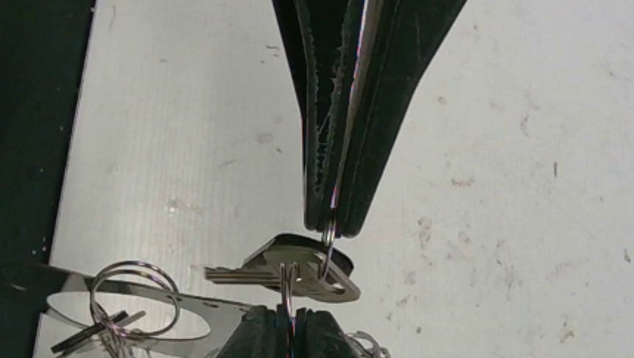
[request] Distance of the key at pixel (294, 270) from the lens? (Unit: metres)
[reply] Estimated at 0.158 metres.
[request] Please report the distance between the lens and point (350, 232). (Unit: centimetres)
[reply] It's 14.7 centimetres away.
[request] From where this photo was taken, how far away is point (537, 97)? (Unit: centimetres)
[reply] Around 51.0 centimetres.
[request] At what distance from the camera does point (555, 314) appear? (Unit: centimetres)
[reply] About 45.4 centimetres from the camera.
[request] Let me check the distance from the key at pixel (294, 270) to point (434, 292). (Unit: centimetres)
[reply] I'd say 27.3 centimetres.
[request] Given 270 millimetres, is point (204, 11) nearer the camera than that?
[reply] No
